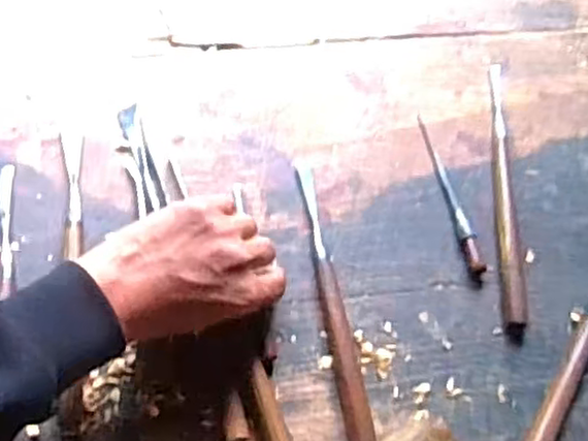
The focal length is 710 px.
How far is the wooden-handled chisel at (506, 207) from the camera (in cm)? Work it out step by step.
Edges: (496, 65), (517, 342)
Physical span ≈ 23.6 cm
Span in the image = sqrt((517 - 496)^2 + (342 - 65)^2) = 278 px
Depth = focal length * physical span / span in the image = 710 * 23.6 / 278 = 60.3 cm
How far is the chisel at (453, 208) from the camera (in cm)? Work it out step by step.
Edges: (426, 123), (480, 282)
Physical span ≈ 14.2 cm
Span in the image = sqrt((480 - 426)^2 + (282 - 123)^2) = 168 px
Depth = focal length * physical span / span in the image = 710 * 14.2 / 168 = 60.0 cm
